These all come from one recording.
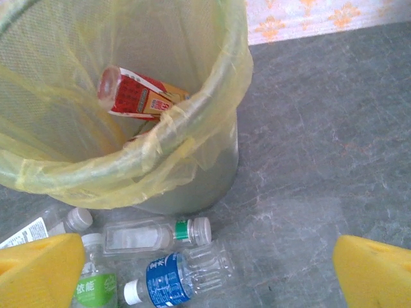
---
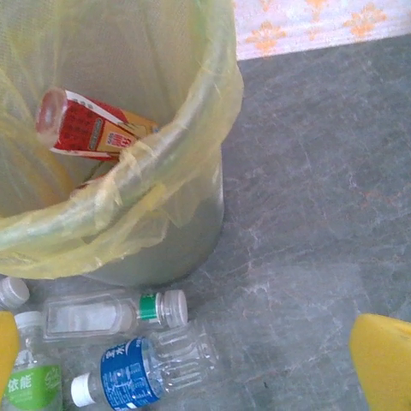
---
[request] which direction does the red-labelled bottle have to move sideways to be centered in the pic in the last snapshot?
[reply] right
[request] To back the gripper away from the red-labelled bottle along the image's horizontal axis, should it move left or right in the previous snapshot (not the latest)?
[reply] right
